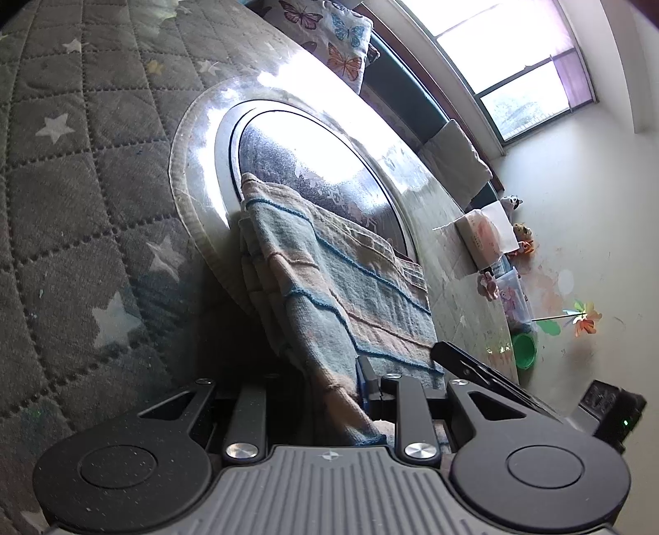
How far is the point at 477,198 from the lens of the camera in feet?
7.101

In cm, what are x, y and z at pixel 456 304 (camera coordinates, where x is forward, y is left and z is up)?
(41.8, -17.9, -2.3)

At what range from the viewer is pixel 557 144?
2133 mm

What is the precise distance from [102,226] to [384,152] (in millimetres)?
426

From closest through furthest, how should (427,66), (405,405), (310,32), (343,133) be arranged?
(405,405)
(343,133)
(310,32)
(427,66)

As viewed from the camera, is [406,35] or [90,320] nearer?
[90,320]

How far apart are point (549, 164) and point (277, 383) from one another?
10.293 feet

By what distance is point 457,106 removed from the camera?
2.235 m

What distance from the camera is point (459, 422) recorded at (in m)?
0.074

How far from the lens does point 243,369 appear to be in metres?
0.146

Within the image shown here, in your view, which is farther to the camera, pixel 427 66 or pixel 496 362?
pixel 427 66

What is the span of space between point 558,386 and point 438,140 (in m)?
1.826

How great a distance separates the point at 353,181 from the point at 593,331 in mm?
2044

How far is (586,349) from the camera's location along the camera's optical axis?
1488 millimetres

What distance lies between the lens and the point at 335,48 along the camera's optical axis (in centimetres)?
110.9

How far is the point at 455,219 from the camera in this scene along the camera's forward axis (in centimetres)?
63.8

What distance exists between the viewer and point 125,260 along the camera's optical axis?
11.8cm

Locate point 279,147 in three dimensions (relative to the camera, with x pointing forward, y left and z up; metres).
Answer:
(0.246, 0.046, 0.125)

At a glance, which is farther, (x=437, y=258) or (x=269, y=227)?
(x=437, y=258)

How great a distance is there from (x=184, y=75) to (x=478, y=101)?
300.4cm

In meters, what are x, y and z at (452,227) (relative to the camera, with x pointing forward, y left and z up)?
(0.577, -0.243, 0.124)

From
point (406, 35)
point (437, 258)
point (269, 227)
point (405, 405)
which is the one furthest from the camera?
point (406, 35)

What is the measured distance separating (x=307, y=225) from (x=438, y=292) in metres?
0.258
